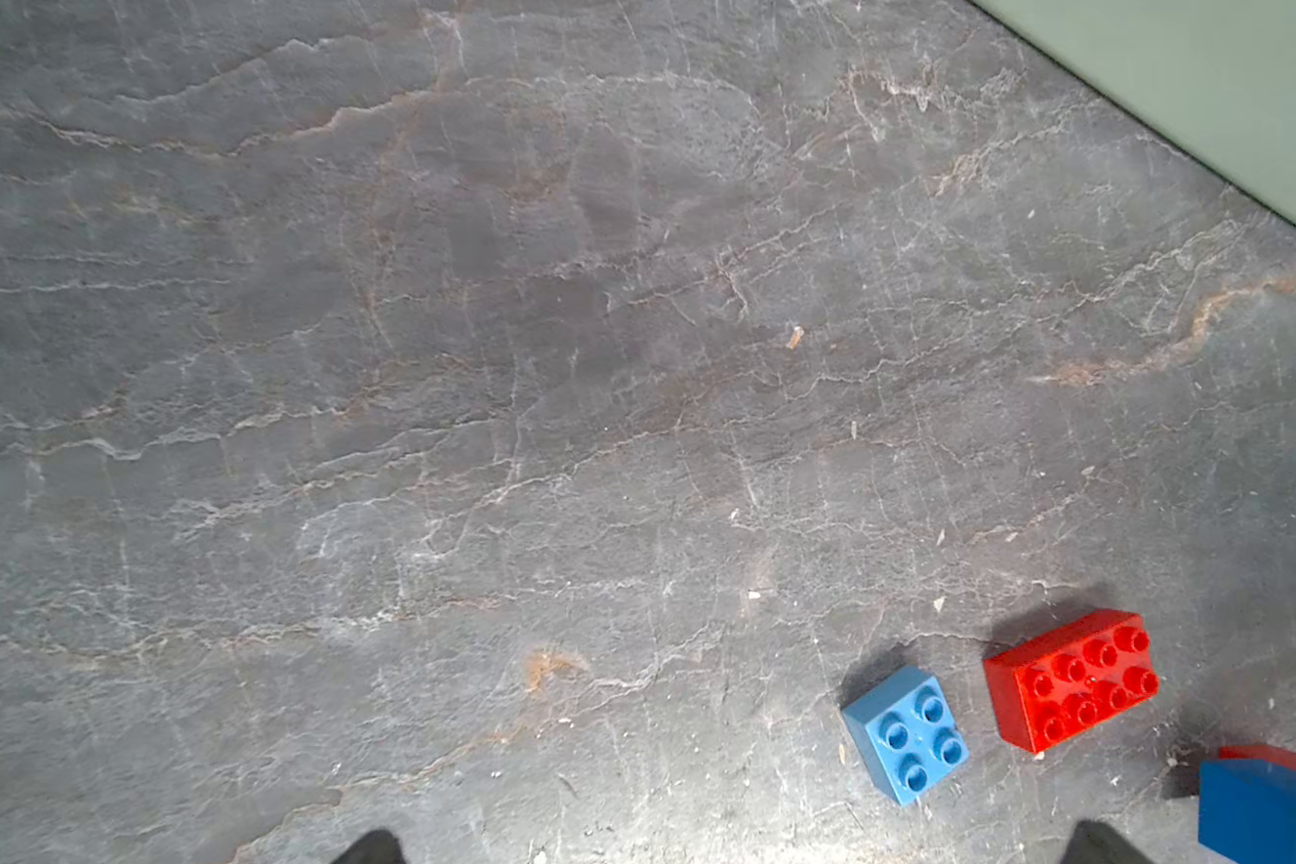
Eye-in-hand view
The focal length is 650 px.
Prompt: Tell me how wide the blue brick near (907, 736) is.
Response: Roughly 3.4 cm

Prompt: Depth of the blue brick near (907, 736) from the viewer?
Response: Roughly 22.6 cm

